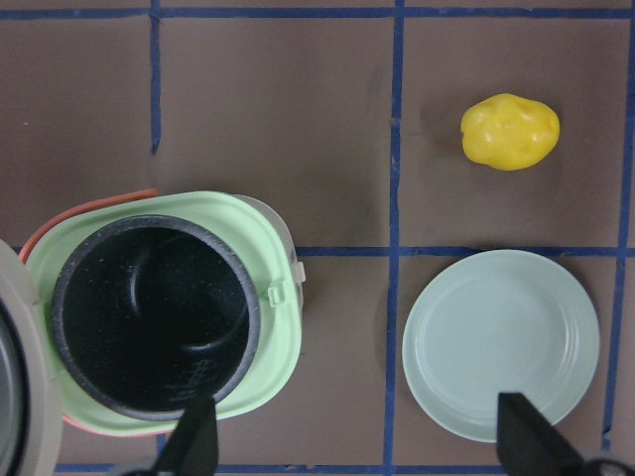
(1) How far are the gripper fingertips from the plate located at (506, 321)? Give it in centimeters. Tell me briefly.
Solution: Around 36.8cm to the plate located at (506, 321).
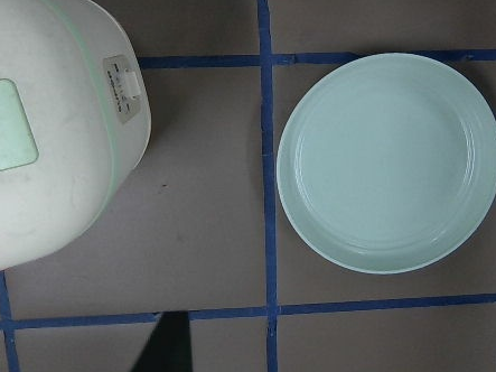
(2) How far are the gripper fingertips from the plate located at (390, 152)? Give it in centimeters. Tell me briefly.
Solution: Around 31.9cm to the plate.
